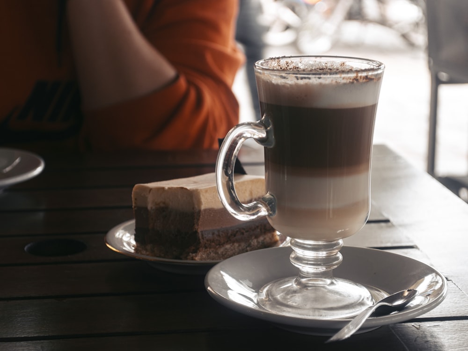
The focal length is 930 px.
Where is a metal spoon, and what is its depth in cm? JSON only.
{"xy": [365, 314], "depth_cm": 49.8}
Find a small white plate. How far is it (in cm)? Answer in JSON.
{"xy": [354, 266], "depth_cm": 58.4}
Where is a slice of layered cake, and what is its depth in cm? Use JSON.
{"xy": [196, 219], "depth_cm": 60.3}
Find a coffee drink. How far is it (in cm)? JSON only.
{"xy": [311, 174], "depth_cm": 55.4}
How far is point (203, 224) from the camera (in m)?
0.605
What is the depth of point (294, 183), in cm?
55.9
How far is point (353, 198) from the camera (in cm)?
56.3
